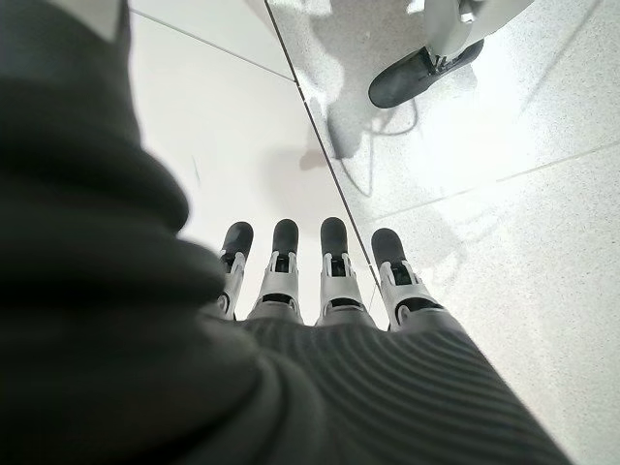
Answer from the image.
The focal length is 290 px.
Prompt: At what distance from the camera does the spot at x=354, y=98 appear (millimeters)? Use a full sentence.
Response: From the lens, the spot at x=354, y=98 is about 558 millimeters away.

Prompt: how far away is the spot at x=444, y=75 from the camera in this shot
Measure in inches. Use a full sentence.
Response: The spot at x=444, y=75 appears at a camera distance of 19.3 inches.

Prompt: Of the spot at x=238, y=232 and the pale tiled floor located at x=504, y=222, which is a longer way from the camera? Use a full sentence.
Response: Seen from the camera, of the spot at x=238, y=232 and the pale tiled floor located at x=504, y=222 the further one is the pale tiled floor located at x=504, y=222.

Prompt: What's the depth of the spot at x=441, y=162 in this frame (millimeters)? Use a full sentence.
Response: The estimated depth of the spot at x=441, y=162 from the camera is 542 millimeters.

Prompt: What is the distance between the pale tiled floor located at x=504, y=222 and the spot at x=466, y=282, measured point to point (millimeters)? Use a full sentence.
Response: Measured point to point, the pale tiled floor located at x=504, y=222 and the spot at x=466, y=282 are 133 millimeters apart.

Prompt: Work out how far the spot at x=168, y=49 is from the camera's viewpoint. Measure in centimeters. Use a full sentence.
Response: From where the picture was taken, the spot at x=168, y=49 is about 23.7 centimeters away.

